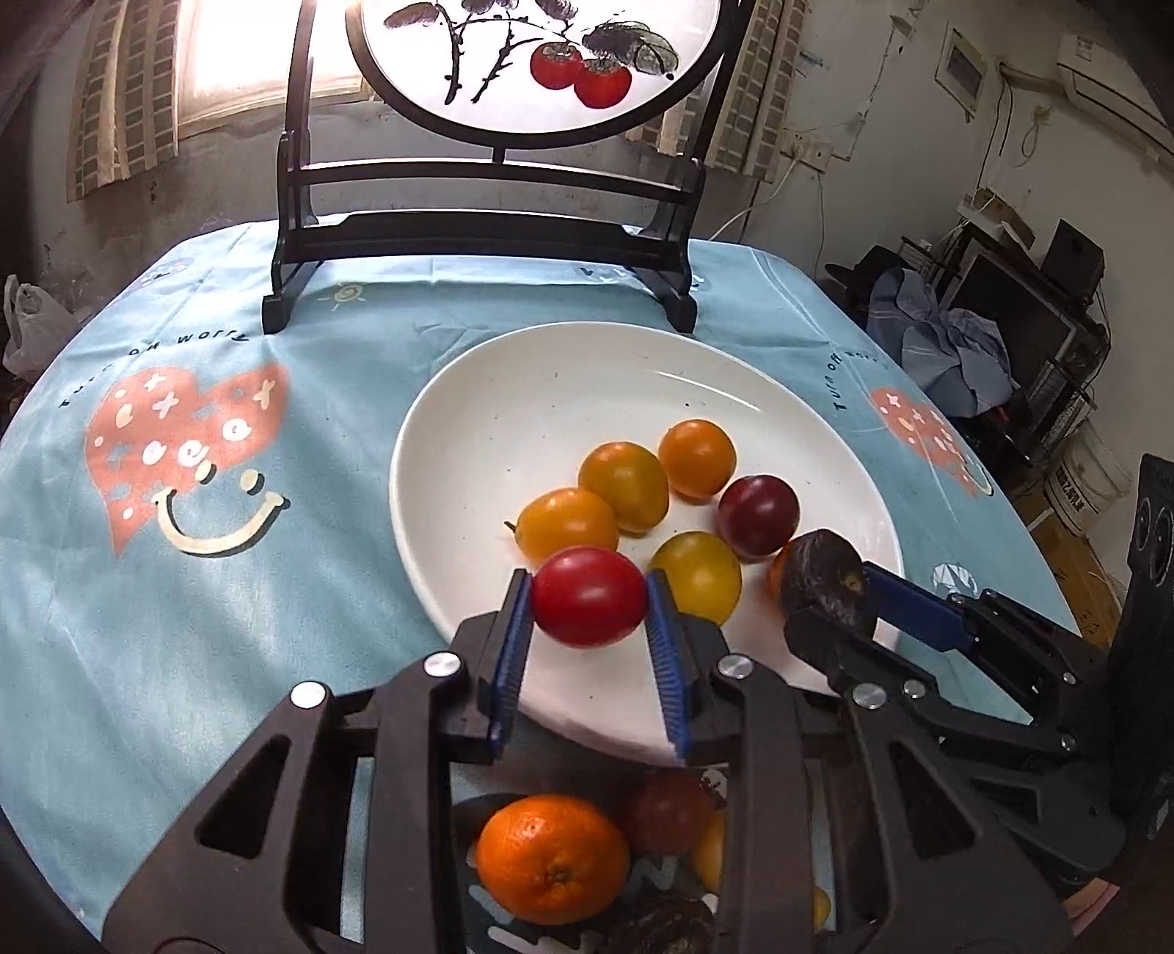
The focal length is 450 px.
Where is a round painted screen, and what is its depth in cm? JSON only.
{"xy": [485, 221], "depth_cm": 33.4}
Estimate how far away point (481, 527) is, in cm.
18.9
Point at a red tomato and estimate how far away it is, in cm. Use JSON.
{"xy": [588, 596], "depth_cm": 10.9}
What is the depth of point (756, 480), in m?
0.196
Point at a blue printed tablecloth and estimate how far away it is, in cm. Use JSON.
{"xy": [221, 588], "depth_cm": 13.9}
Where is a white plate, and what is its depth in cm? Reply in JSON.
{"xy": [514, 382], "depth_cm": 24.5}
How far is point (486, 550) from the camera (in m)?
0.181
